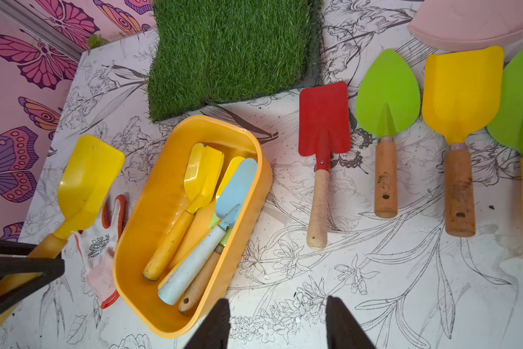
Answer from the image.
<question>In a mirror-image copy of this picture, where would the blade be relative to the green shovel seen at 387,93: left or right?
a. left
b. right</question>
<answer>b</answer>
<question>For a vector drawn from the blade to the red shovel seen at 323,119 in image coordinates, does its horizontal component point right or left?
a. right
b. left</question>
<answer>a</answer>
<question>In this frame rotated by 180 degrees, is the red shovel seen at 323,119 to the left or right of the yellow shovel seen at 461,96?
a. right
b. left</question>
<answer>a</answer>
<question>If I push the yellow shovel seen at 461,96 from its left side, will it move toward the centre or away from the centre of the photo?
a. toward the centre
b. away from the centre</question>
<answer>b</answer>
<question>For the storage box seen at 162,186 to come late in a sideways sweep across the picture, which side should the sweep start on, left or right?
a. right
b. left</question>
<answer>a</answer>
<question>When adding a border on one side to centre the green shovel seen at 387,93, which side gets the border, right or left?
a. left
b. right</question>
<answer>b</answer>
